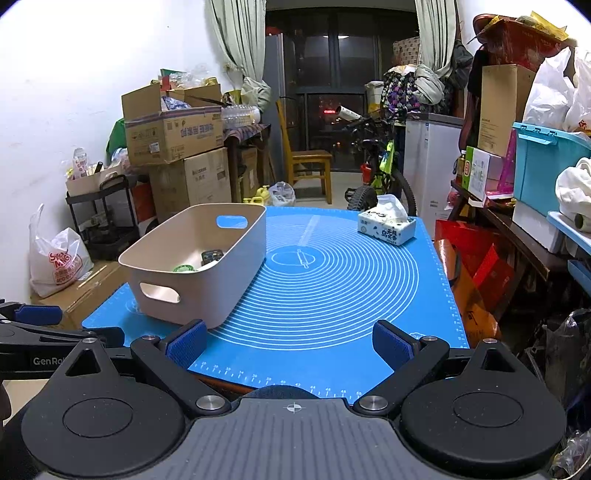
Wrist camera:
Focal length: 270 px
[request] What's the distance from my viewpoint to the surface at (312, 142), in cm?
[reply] About 323.6 cm.
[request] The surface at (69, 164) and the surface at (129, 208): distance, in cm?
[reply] About 42.7 cm.
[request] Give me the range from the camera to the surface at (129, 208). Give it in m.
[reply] About 1.175 m.
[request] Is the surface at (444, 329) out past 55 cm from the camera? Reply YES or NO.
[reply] NO.
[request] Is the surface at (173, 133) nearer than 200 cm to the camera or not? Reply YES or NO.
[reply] YES.
